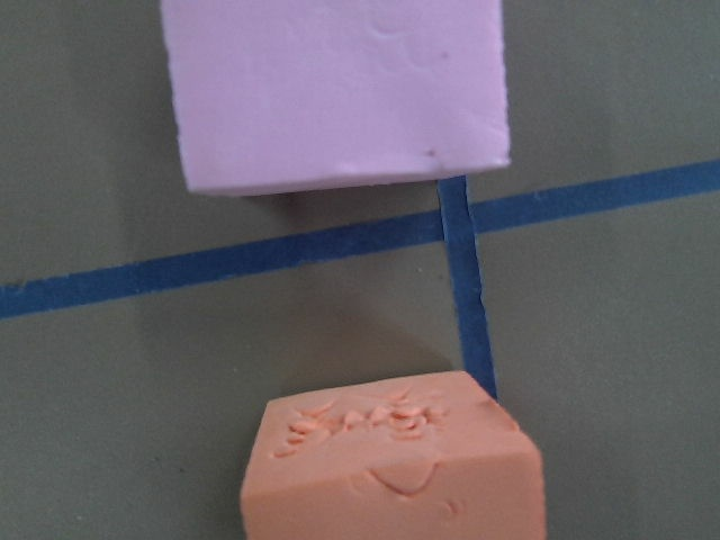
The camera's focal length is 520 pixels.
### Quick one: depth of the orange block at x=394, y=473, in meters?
Around 0.104 meters.

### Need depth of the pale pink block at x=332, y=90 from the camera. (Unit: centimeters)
I'd say 9.5 centimeters.

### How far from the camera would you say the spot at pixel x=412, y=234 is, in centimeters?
I'd say 15.8 centimeters.

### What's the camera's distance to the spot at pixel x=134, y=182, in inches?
It's 5.9 inches away.

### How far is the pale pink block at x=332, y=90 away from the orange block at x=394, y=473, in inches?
I get 2.9 inches.

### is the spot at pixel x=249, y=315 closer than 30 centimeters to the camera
yep

